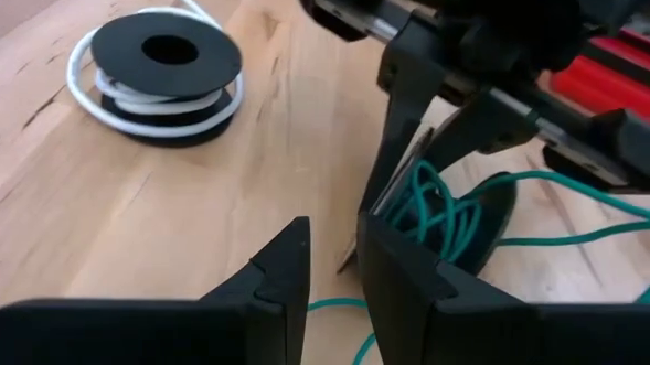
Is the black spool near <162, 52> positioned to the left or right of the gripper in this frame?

left

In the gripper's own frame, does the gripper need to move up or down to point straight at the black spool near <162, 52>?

up

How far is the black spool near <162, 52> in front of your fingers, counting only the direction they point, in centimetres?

9

